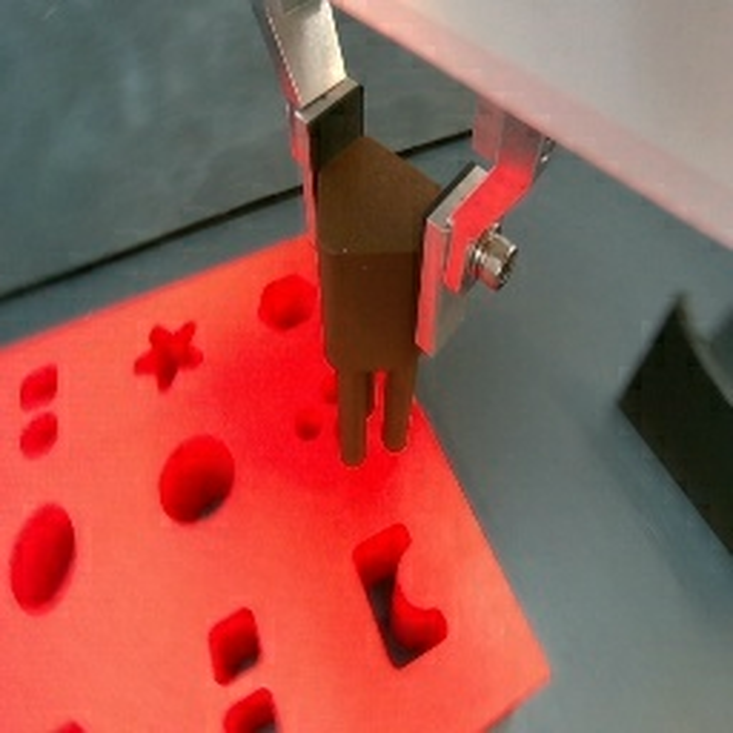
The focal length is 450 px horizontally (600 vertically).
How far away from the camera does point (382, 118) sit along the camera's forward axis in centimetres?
41.3

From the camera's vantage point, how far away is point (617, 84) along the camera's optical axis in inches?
2.44

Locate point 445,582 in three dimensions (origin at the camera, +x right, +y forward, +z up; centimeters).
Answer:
(3.7, 19.0, -6.9)

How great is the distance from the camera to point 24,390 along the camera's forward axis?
24.1 cm

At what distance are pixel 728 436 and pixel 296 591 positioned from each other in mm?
227

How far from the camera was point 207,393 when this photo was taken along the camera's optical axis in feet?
0.78

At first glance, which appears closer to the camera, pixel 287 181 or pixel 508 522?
pixel 508 522

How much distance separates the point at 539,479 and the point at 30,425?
11.16 inches

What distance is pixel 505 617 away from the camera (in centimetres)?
18.4

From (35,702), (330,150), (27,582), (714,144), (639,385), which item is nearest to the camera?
(714,144)

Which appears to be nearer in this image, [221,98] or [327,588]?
[327,588]

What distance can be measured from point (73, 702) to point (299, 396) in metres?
0.13

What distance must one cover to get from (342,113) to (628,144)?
8.7 centimetres

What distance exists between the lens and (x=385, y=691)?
0.17 meters

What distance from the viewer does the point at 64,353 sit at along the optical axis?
250 mm

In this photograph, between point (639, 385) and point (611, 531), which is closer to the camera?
point (611, 531)

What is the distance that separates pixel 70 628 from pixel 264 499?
0.283ft

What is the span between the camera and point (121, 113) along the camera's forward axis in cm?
34.8

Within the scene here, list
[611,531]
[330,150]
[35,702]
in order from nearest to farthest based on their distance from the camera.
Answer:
[330,150] → [35,702] → [611,531]

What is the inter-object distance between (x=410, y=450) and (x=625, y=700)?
0.14 m

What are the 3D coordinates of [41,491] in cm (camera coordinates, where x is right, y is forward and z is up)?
(-15.0, 21.0, -4.4)

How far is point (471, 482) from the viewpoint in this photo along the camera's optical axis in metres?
0.27

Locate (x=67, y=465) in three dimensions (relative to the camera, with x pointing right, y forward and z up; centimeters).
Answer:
(-14.2, 21.7, -3.6)
